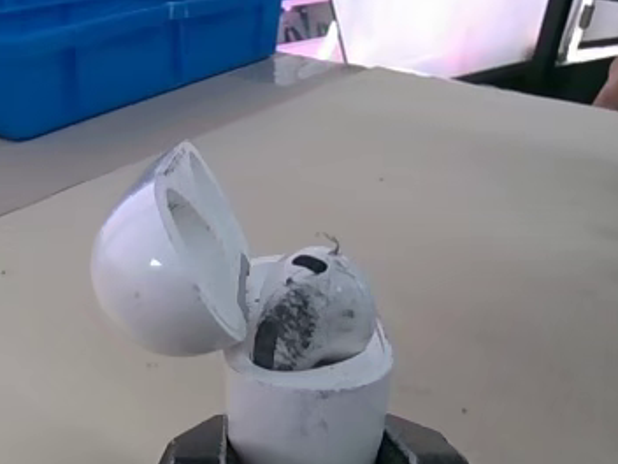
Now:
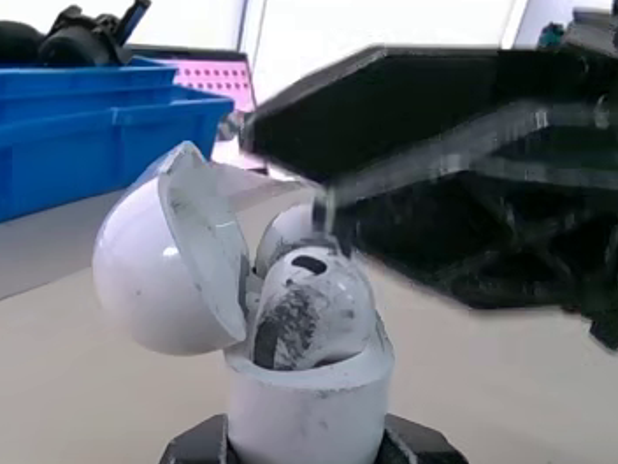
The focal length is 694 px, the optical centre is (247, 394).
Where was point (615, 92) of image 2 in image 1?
out of view
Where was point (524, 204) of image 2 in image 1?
moved
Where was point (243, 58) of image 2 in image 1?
out of view
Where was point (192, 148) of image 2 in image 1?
on the gripper
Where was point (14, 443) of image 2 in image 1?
[85, 294]
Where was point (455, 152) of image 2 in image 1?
moved
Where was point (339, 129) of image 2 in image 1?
out of view
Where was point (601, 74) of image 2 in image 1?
out of view
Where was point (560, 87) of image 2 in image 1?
out of view
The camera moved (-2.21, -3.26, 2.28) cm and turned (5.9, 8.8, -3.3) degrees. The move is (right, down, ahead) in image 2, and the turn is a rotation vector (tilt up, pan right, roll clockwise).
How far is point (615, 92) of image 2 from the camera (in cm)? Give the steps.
Same point in image 1: out of view, so can't triangulate
Depth by eye ≈ 12.2 cm
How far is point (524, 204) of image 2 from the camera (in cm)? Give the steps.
Same point in image 1: it moved, so can't triangulate
Depth by eye ≈ 8.2 cm
